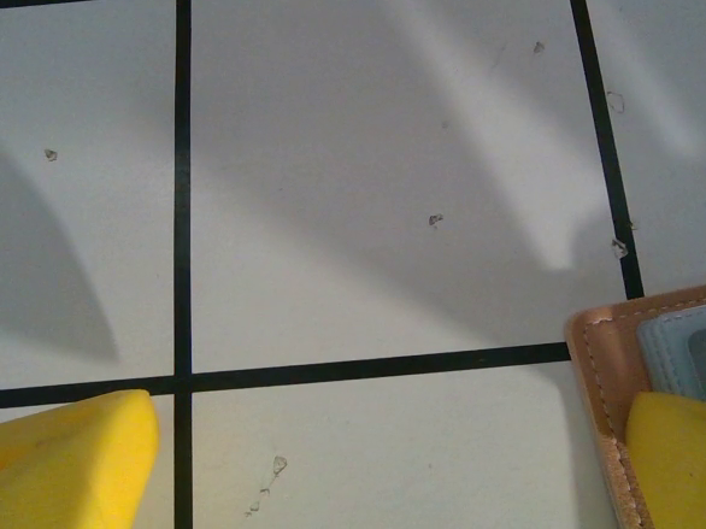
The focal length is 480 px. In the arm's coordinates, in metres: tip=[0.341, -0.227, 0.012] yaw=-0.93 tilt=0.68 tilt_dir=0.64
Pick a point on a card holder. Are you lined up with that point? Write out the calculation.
Card holder: pixel (600, 335)
Spot straight below the gripper: (390, 411)
Error right in the picture ≈ 0.044 m
Error up in the picture ≈ 0.016 m
Picture right, in the arm's axes = (cos(yaw), sin(yaw)) = (cos(-0.93), sin(-0.93)) = (0.598, -0.802)
Picture up, in the arm's axes = (-sin(yaw), cos(yaw)) = (0.802, 0.598)
Move = error right × picture right + error up × picture up = 0.044 × (0.598, -0.802) + 0.016 × (0.802, 0.598) = (0.039, -0.026) m
New position = tip + move = (0.341, -0.227) + (0.039, -0.026) = (0.380, -0.253) m
Length of the move = √(0.039² + (-0.026)²) = 0.047 m
Lined up (within 0.02 m)? 0.047 ≥ 0.02, so no
